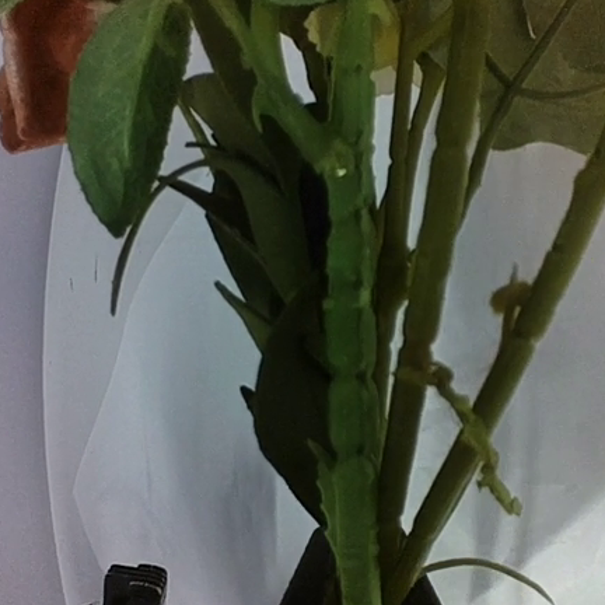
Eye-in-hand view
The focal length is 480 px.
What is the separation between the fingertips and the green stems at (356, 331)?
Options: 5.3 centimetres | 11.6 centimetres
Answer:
5.3 centimetres
